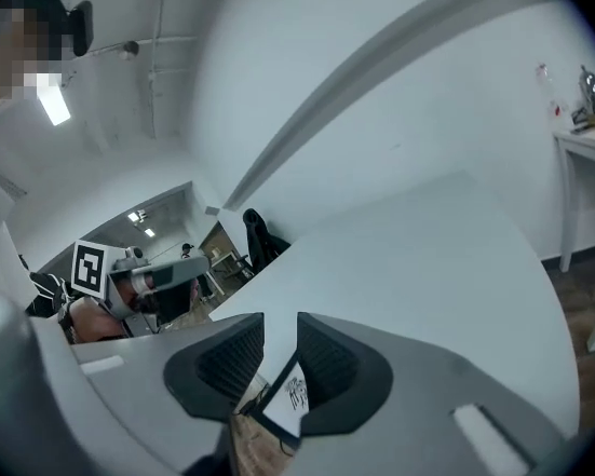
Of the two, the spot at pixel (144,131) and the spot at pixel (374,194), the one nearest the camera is the spot at pixel (374,194).
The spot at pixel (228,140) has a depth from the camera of 147.2 cm.
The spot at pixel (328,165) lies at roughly 114.6 cm from the camera.
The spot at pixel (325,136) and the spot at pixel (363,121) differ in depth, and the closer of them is the spot at pixel (363,121).
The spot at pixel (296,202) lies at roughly 157.1 cm from the camera.
